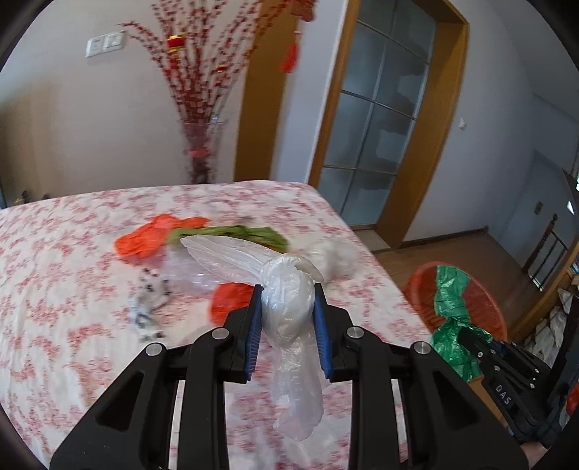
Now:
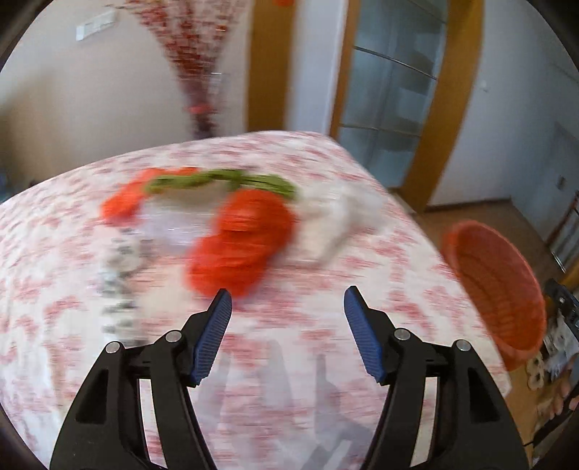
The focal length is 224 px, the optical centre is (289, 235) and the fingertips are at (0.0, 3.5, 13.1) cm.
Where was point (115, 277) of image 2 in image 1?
[144, 312]
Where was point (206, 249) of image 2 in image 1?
[222, 293]
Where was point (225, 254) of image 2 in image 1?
[238, 298]
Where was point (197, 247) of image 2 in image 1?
[215, 290]
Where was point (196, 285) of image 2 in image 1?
[214, 320]
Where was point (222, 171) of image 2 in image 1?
[231, 228]
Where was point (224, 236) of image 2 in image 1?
[238, 284]
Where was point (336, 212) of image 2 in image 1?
[320, 264]
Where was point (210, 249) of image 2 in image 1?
[226, 293]
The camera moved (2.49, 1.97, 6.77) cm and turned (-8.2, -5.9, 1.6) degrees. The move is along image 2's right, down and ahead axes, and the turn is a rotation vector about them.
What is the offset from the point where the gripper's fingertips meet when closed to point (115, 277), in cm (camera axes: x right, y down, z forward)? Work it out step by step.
Same point in image 1: (144, 312)
Lens distortion: too large to triangulate
Depth by eye ≈ 17.2 cm
Right of the camera ≈ -17.5 cm
Down from the camera ≈ 4.3 cm
From the fingertips = (right, down, depth) − fingertips = (-17.5, 4.3, 17.2) − (0.0, 3.5, 13.1) = (-17.5, 0.8, 4.1) cm
Between the fingers? no
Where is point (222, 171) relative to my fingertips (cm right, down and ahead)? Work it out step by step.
Same point in image 1: (231, 228)
Lens distortion: too large to triangulate
Depth by eye ≈ 22.5 cm
Right of the camera ≈ -7.2 cm
Down from the camera ≈ -6.8 cm
From the fingertips = (right, down, depth) − fingertips = (-7.2, -6.8, 22.5) − (0.0, 3.5, 13.1) = (-7.2, -10.3, 9.4) cm
Between the fingers? no
